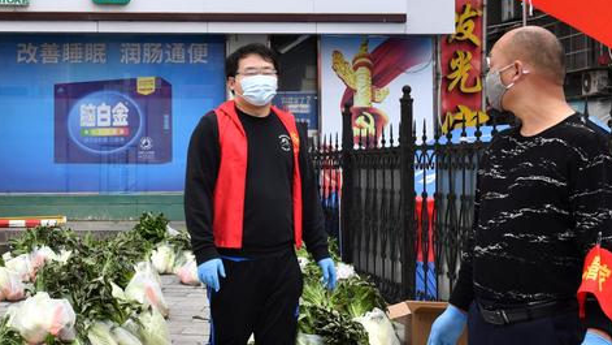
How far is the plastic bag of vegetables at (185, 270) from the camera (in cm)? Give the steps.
Edges: (187, 252), (187, 285)
Physical span ≈ 33.9 cm
Span in the image = 285 - 252 = 33 px
Focal length ≈ 1000 px
Depth = focal length * physical span / span in the image = 1000 * 33.9 / 33 = 1027.3 cm
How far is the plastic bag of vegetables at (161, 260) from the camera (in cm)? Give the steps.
Edges: (162, 242), (162, 273)
Physical span ≈ 33.1 cm
Span in the image = 273 - 242 = 31 px
Depth = focal length * physical span / span in the image = 1000 * 33.1 / 31 = 1067.7 cm
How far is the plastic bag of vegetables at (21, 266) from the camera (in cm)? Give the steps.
Edges: (4, 265), (35, 265)
Physical span ≈ 30.3 cm
Span in the image = 35 - 4 = 31 px
Depth = focal length * physical span / span in the image = 1000 * 30.3 / 31 = 977.4 cm
